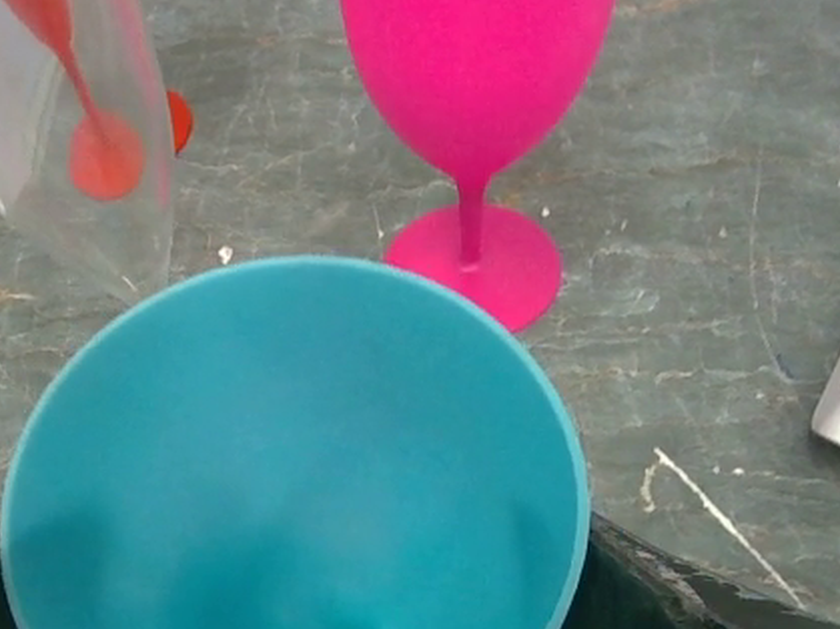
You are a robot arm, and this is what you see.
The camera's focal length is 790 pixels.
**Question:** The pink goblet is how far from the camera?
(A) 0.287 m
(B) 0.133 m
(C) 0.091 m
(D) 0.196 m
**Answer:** (D) 0.196 m

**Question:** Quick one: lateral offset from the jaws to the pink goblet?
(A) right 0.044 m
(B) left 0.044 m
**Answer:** (A) right 0.044 m

